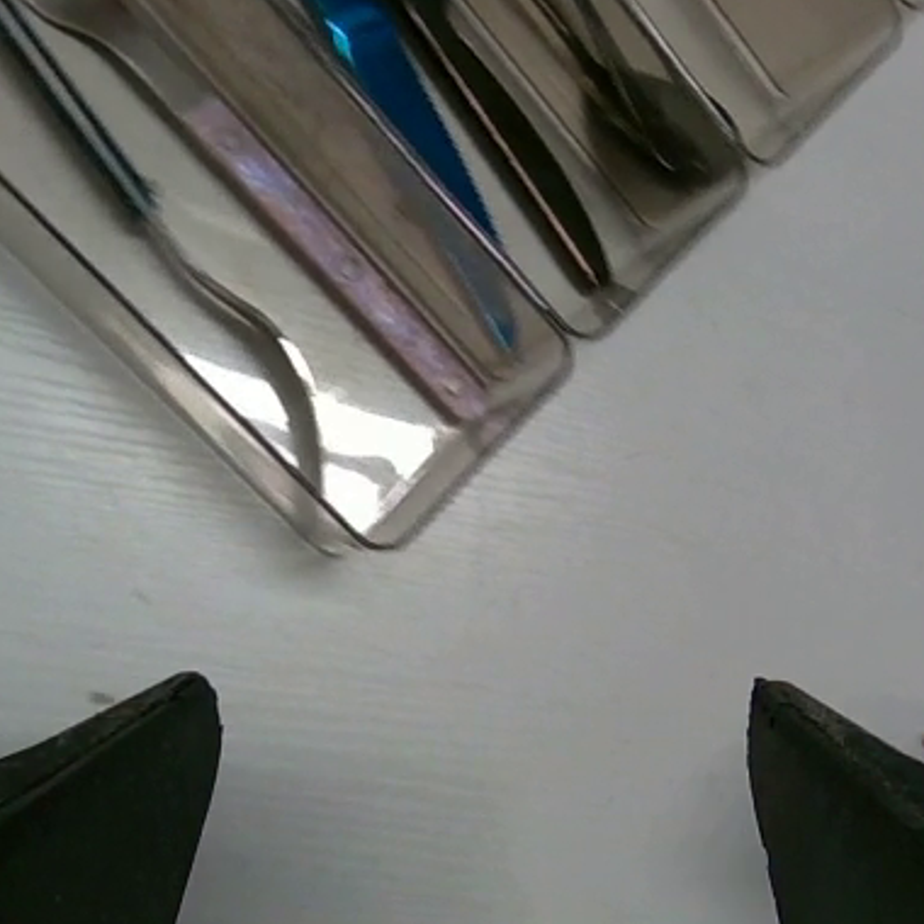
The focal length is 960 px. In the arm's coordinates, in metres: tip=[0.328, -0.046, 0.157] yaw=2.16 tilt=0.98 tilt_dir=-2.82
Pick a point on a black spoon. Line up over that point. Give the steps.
Black spoon: pixel (611, 96)
Spot straight below the gripper: (320, 664)
Offset right in the picture ≈ 0.092 m
Offset up in the picture ≈ 0.188 m
Picture right, in the arm's axes = (cos(yaw), sin(yaw)) = (cos(2.16), sin(2.16)) = (-0.556, 0.831)
Picture up, in the arm's axes = (-sin(yaw), cos(yaw)) = (-0.831, -0.556)
Move = offset right × picture right + offset up × picture up = 0.092 × (-0.556, 0.831) + 0.188 × (-0.831, -0.556) = (-0.207, -0.028) m
Goal = tip + move = (0.328, -0.046) + (-0.207, -0.028) = (0.121, -0.074) m
Distance to move = √((-0.207)² + (-0.028)²) = 0.209 m
Lined up to begin with (within 0.02 m)? 0.209 ≥ 0.02, so no
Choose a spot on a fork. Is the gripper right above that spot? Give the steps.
Fork: pixel (249, 310)
Spot straight below the gripper: (320, 664)
Offset right in the picture ≈ -0.023 m
Offset up in the picture ≈ 0.103 m
Picture right, in the arm's axes = (cos(yaw), sin(yaw)) = (cos(2.16), sin(2.16)) = (-0.556, 0.831)
Picture up, in the arm's axes = (-sin(yaw), cos(yaw)) = (-0.831, -0.556)
Move = offset right × picture right + offset up × picture up = -0.023 × (-0.556, 0.831) + 0.103 × (-0.831, -0.556) = (-0.073, -0.076) m
Goal = tip + move = (0.328, -0.046) + (-0.073, -0.076) = (0.255, -0.122) m
Distance to move = √((-0.073)² + (-0.076)²) = 0.105 m
Lined up (within 0.02 m)? 0.105 ≥ 0.02, so no
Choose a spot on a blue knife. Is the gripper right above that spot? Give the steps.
Blue knife: pixel (392, 108)
Spot straight below the gripper: (320, 664)
Offset right in the picture ≈ 0.018 m
Offset up in the picture ≈ 0.169 m
Picture right, in the arm's axes = (cos(yaw), sin(yaw)) = (cos(2.16), sin(2.16)) = (-0.556, 0.831)
Picture up, in the arm's axes = (-sin(yaw), cos(yaw)) = (-0.831, -0.556)
Move = offset right × picture right + offset up × picture up = 0.018 × (-0.556, 0.831) + 0.169 × (-0.831, -0.556) = (-0.150, -0.079) m
Goal = tip + move = (0.328, -0.046) + (-0.150, -0.079) = (0.178, -0.125) m
Distance to move = √((-0.150)² + (-0.079)²) = 0.170 m
Lined up (within 0.02 m)? 0.170 ≥ 0.02, so no
